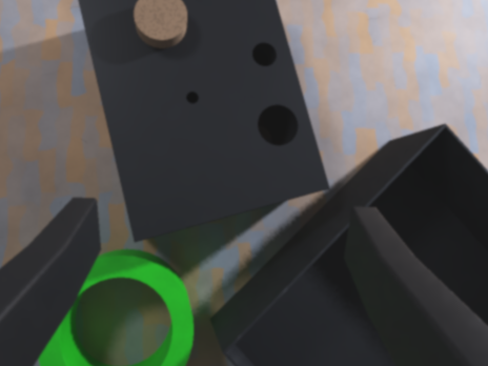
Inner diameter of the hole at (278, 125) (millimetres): 30 mm
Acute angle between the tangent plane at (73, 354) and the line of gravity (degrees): 0°
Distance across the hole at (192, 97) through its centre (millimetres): 9 mm
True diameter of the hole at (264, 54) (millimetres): 18 mm
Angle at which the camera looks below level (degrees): 79°
